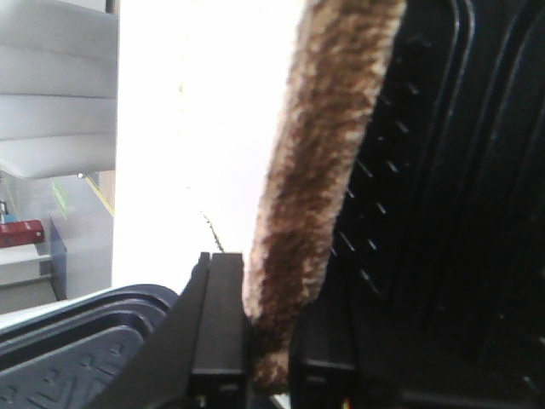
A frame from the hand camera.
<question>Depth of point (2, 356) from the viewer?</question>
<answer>164 mm</answer>
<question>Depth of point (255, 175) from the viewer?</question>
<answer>158 mm</answer>
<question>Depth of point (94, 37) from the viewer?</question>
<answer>1186 mm</answer>
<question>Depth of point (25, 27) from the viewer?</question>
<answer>1098 mm</answer>
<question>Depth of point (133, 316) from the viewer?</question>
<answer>188 mm</answer>
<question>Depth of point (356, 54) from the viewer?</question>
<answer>71 mm</answer>
